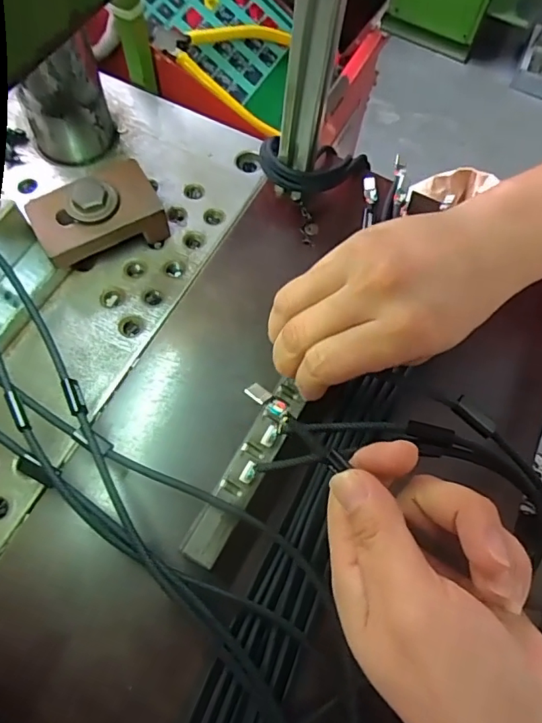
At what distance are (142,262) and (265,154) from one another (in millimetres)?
110

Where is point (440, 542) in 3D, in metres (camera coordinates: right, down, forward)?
(0.064, 0.068, 0.192)

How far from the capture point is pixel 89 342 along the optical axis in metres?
0.30

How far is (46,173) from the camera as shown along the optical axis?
35.9cm

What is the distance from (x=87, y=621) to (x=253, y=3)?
0.53 meters

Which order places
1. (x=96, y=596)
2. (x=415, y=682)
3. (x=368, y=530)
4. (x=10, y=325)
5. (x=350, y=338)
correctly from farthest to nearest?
(x=10, y=325) → (x=96, y=596) → (x=350, y=338) → (x=368, y=530) → (x=415, y=682)

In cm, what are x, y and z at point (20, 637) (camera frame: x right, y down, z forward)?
(-11.7, 12.9, 23.8)

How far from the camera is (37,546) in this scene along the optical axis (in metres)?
0.26

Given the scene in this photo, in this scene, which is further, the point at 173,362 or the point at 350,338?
the point at 173,362

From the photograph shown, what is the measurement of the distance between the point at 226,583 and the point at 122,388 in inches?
4.79

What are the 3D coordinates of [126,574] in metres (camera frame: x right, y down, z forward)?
(-0.073, 0.107, 0.256)

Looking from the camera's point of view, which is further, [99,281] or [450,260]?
[99,281]

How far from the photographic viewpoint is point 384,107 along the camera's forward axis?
1.67 meters

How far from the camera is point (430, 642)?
155 mm

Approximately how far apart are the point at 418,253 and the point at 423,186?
0.71 meters

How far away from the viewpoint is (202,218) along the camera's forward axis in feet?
1.14

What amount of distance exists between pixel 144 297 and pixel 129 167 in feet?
0.27

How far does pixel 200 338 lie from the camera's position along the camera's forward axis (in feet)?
1.01

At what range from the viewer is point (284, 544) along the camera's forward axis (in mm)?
243

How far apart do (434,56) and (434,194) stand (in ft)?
3.99

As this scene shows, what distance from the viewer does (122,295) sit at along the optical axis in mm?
320

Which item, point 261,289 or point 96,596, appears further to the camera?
point 261,289

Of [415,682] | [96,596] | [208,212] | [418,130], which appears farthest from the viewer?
[418,130]
